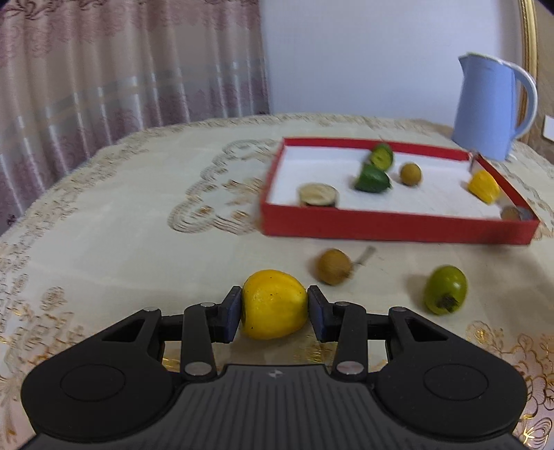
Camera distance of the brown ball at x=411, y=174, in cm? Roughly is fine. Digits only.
28
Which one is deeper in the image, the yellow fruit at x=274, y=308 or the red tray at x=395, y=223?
red tray
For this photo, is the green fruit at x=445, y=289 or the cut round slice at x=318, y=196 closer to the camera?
green fruit
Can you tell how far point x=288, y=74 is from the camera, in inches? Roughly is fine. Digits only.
46
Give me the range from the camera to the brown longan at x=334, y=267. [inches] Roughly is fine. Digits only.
7
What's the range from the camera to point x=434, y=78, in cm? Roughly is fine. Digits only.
89
